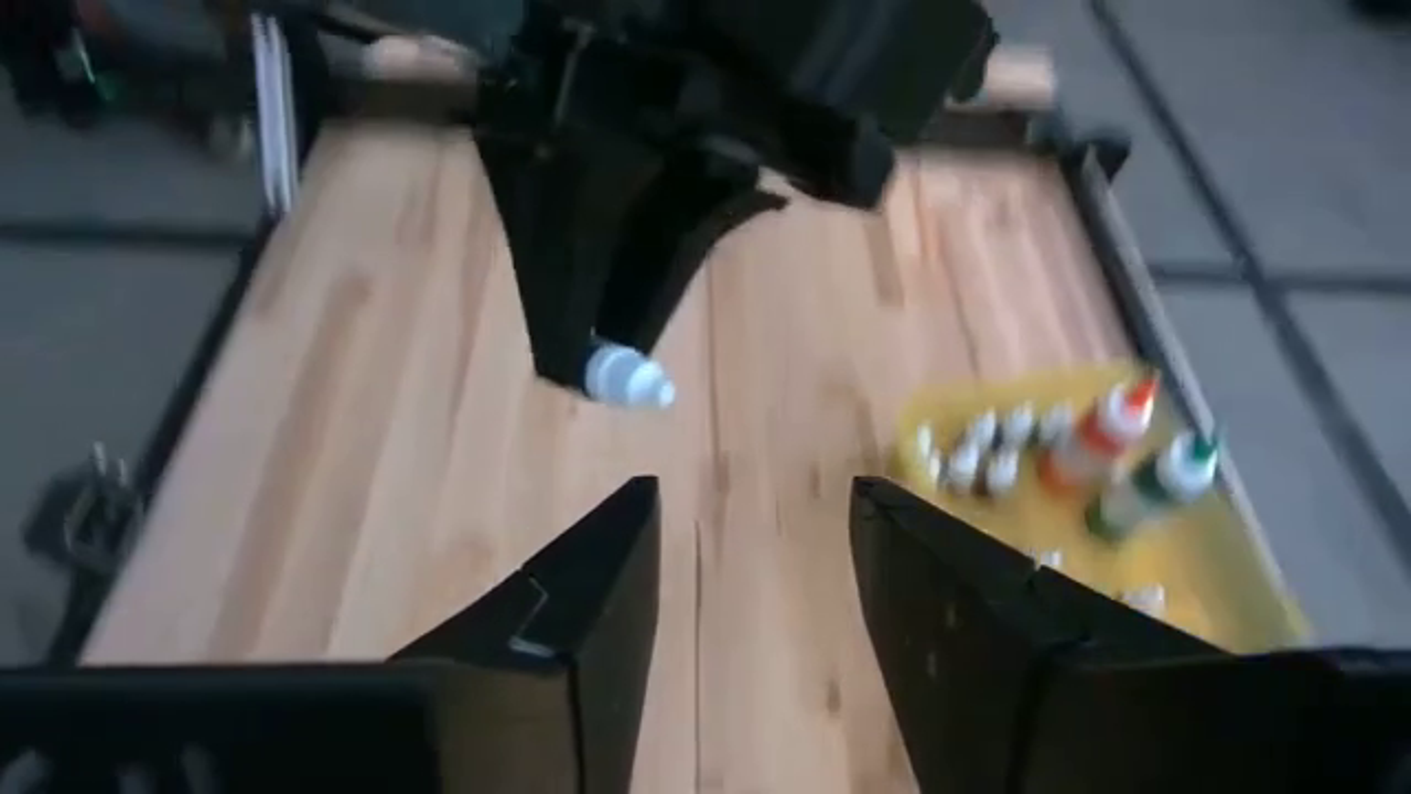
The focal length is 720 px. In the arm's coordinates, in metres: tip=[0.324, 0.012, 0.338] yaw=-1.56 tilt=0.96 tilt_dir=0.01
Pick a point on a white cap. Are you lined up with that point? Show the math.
White cap: pixel (625, 378)
Going straight down, the gripper lands at: (714, 781)
Error right in the picture ~ -0.031 m
Error up in the picture ~ 0.073 m
Picture right, in the arm's axes = (cos(yaw), sin(yaw)) = (cos(-1.56), sin(-1.56)) = (0.011, -1.000)
Picture up, in the arm's axes = (-sin(yaw), cos(yaw)) = (1.000, 0.011)
Move = error right * picture right + error up * picture up = -0.031 * (0.011, -1.000) + 0.073 * (1.000, 0.011) = (0.073, 0.032) m
Target = tip + move = (0.324, 0.012) + (0.073, 0.032) = (0.397, 0.044) m
Length of the move = sqrt(0.073**2 + 0.032**2) = 0.080 m
Lined up (within 0.02 m)? 0.080 >= 0.02, so no
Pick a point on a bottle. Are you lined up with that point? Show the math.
Bottle: pixel (1173, 475)
Going straight down, the gripper lands at: (714, 781)
Error right in the picture ~ 0.275 m
Error up in the picture ~ 0.155 m
Picture right, in the arm's axes = (cos(yaw), sin(yaw)) = (cos(-1.56), sin(-1.56)) = (0.011, -1.000)
Picture up, in the arm's axes = (-sin(yaw), cos(yaw)) = (1.000, 0.011)
Move = error right * picture right + error up * picture up = 0.275 * (0.011, -1.000) + 0.155 * (1.000, 0.011) = (0.158, -0.273) m
Target = tip + move = (0.324, 0.012) + (0.158, -0.273) = (0.482, -0.261) m
Length of the move = sqrt(0.158**2 + (-0.273)**2) = 0.315 m
Lined up (within 0.02 m)? 0.315 >= 0.02, so no
